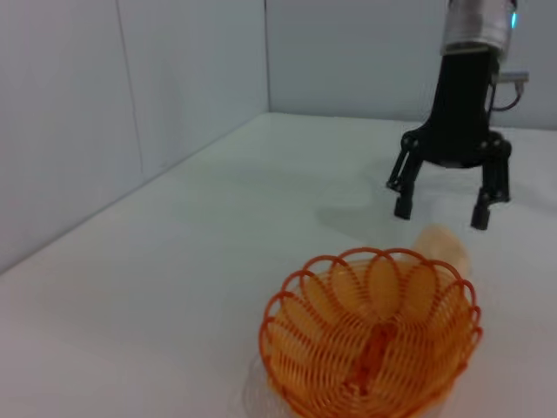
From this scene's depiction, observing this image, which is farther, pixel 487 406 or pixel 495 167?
pixel 495 167

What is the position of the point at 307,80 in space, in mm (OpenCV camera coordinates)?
(61, -229, 929)

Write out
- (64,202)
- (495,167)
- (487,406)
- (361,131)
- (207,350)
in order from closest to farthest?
(487,406), (207,350), (495,167), (64,202), (361,131)

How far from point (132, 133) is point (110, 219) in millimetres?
111

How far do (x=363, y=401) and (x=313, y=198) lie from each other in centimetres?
32.2

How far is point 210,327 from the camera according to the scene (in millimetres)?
412

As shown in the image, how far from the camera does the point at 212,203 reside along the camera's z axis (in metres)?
0.618

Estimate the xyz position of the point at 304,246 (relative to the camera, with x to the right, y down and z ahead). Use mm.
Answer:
(31, 35, 523)

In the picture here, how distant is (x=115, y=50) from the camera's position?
0.583 m

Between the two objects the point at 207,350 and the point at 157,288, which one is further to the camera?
the point at 157,288

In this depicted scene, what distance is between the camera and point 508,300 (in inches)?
17.19

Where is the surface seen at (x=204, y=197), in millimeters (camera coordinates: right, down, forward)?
(-81, -17, 634)

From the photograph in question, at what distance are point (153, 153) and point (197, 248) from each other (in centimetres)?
20.5

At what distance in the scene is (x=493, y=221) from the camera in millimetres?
562

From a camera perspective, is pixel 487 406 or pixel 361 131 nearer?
pixel 487 406

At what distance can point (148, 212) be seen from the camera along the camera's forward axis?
0.602 metres

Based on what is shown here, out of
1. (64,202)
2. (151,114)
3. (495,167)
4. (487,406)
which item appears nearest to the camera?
(487,406)

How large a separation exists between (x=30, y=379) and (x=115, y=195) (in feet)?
0.950

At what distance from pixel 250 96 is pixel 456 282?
1.905ft

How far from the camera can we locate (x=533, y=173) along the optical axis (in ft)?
2.220

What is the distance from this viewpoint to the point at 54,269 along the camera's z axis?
49.6 centimetres

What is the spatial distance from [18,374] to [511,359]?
34.3 centimetres

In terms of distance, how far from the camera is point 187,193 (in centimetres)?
64.6
